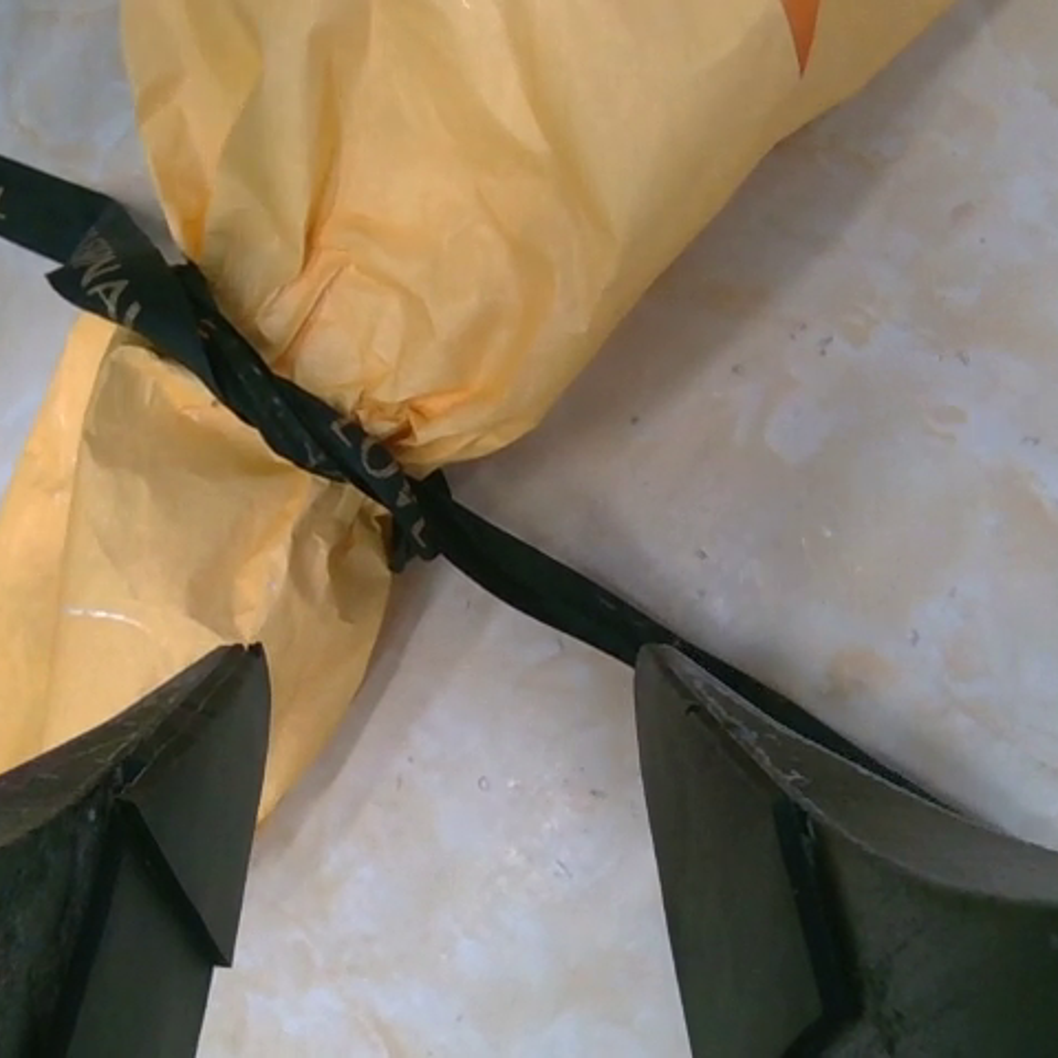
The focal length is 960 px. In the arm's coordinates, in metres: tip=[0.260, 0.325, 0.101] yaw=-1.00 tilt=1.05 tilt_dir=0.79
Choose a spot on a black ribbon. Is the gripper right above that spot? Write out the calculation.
Black ribbon: at (51, 214)
Where the gripper would land: (579, 668)
Offset right in the picture ≈ -0.165 m
Offset up in the picture ≈ 0.141 m
Picture right, in the arm's axes = (cos(yaw), sin(yaw)) = (cos(-1.00), sin(-1.00)) = (0.540, -0.841)
Picture up, in the arm's axes = (-sin(yaw), cos(yaw)) = (0.841, 0.540)
Move = offset right × picture right + offset up × picture up = -0.165 × (0.540, -0.841) + 0.141 × (0.841, 0.540) = (0.029, 0.215) m
Target = tip + move = (0.260, 0.325) + (0.029, 0.215) = (0.289, 0.540) m
Distance to move = √(0.029² + 0.215²) = 0.217 m
Lined up (within 0.02 m)? 0.217 ≥ 0.02, so no
